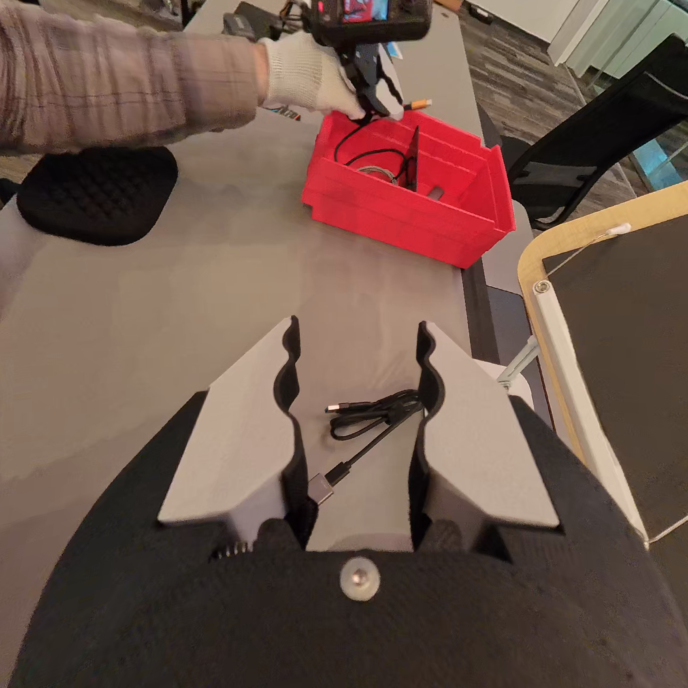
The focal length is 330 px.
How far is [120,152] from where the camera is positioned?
434 mm

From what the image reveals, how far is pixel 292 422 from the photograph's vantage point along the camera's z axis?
82mm

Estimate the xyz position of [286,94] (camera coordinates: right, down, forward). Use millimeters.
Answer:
(-65, -290, 395)

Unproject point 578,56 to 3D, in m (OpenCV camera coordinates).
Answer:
(2.778, -3.368, 3.832)

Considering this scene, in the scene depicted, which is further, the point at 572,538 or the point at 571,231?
the point at 571,231

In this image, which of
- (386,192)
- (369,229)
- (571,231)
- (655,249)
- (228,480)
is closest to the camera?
(228,480)

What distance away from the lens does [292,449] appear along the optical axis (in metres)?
0.074

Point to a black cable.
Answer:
(374, 416)

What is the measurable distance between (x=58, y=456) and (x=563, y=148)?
1.412 meters

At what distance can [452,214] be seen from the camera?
0.440 m

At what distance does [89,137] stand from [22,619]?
42.5 cm

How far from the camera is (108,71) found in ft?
1.092

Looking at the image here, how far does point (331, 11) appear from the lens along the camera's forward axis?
1.105 feet

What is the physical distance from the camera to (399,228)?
47.8 cm

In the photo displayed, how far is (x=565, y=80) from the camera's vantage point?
3.692 m

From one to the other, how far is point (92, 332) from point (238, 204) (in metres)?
0.249

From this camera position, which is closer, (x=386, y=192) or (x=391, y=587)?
(x=391, y=587)

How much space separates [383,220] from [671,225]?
0.308 meters
